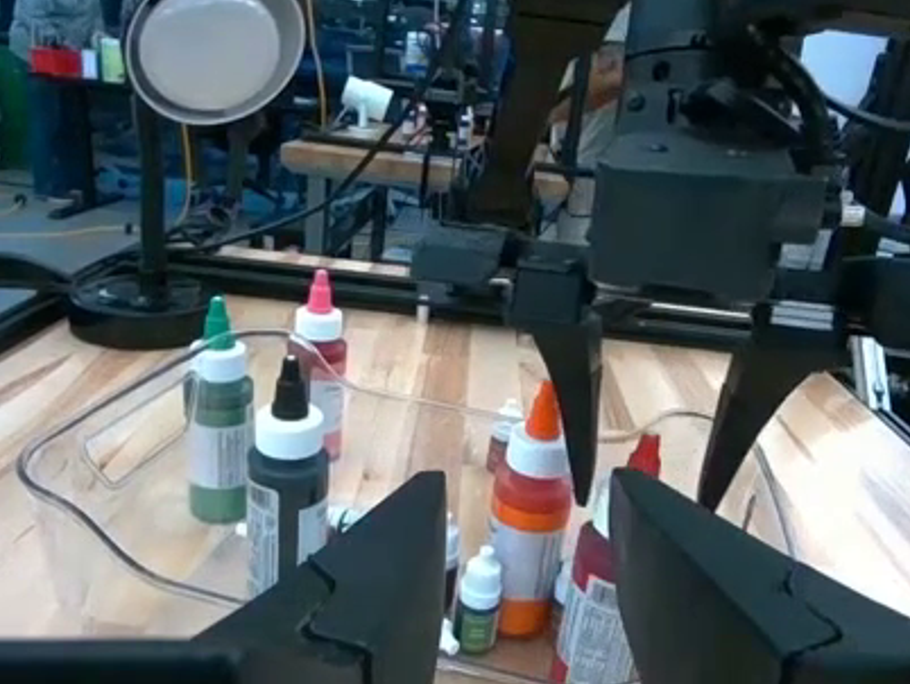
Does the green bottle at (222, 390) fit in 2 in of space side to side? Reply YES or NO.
YES
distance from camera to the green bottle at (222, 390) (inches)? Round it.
approx. 14 in
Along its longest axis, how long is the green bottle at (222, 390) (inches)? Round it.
approx. 5 in
